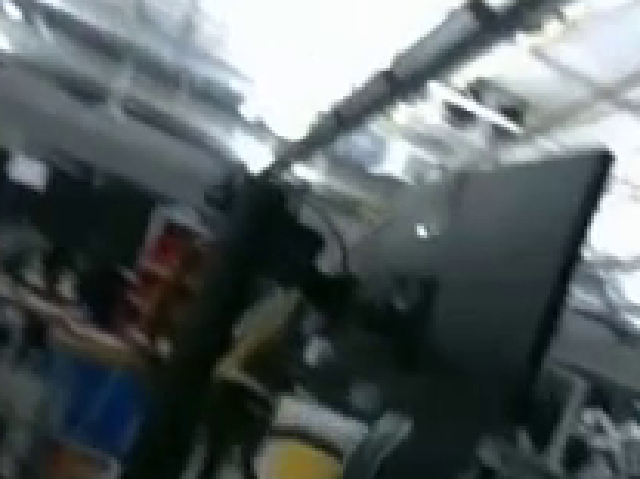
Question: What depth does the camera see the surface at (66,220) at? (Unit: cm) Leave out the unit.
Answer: 550.5

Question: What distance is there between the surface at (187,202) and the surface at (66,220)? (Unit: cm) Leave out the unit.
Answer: 61.2

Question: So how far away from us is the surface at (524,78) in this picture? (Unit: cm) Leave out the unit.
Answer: 533.3

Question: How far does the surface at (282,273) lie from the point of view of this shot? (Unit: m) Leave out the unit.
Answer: 1.028

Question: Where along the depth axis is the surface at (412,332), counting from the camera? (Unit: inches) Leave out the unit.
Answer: 48.4

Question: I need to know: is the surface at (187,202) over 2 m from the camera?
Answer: yes

